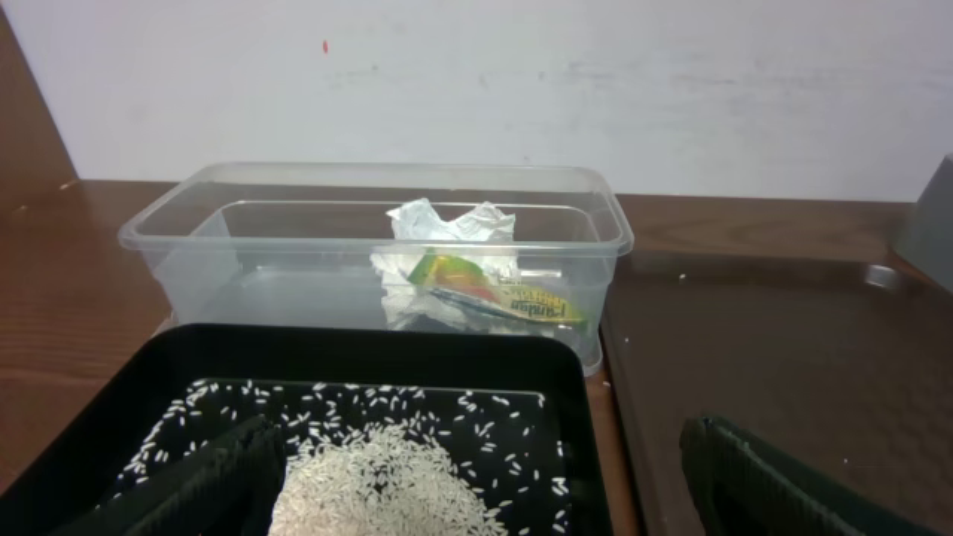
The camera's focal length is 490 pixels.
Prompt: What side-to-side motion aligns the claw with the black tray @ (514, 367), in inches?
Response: right: 0.9 in

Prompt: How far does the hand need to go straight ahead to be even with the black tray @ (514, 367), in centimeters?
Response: 18.7 cm

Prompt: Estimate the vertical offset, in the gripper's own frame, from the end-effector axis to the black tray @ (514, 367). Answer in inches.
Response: down: 5.0 in

